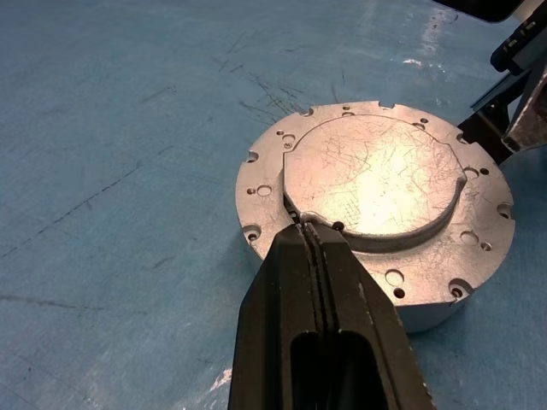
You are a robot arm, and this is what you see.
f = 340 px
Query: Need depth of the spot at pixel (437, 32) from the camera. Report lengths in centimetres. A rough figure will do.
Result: 28 cm
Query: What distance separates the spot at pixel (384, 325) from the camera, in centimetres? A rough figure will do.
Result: 6 cm
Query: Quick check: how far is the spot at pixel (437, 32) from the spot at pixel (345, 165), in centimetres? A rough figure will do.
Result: 24 cm
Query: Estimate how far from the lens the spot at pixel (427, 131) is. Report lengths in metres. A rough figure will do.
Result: 0.13 m
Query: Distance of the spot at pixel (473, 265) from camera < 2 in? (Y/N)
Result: N
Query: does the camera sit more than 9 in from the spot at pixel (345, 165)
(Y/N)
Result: N
